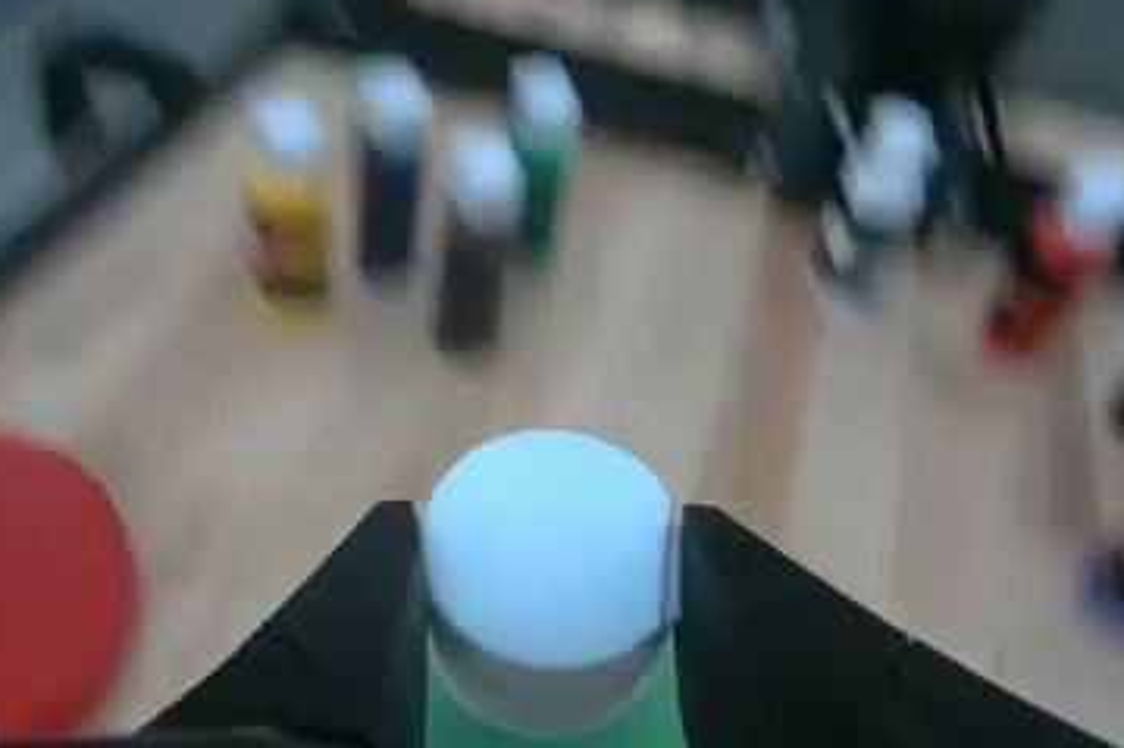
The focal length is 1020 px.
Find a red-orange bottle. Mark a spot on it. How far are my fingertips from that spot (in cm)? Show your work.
Where the fingertips would meet: at (582, 550), depth: about 11.0 cm
Red-orange bottle: at (1062, 251), depth: about 45.9 cm
Forward = object depth - fingertip depth = 45.9 - 11.0 = 34.9 cm
Right of the fingertips: about 25.1 cm
Down from the fingertips: about -7.4 cm
Distance = sqrt(forward^2 + right^2 + down^2) = sqrt(34.9^2 + 25.1^2 + (-7.4)^2) = 43.6 cm
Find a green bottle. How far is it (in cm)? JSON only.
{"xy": [549, 123], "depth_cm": 45.4}
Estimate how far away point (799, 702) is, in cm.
7.0
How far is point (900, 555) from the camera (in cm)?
41.0
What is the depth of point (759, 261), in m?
0.541
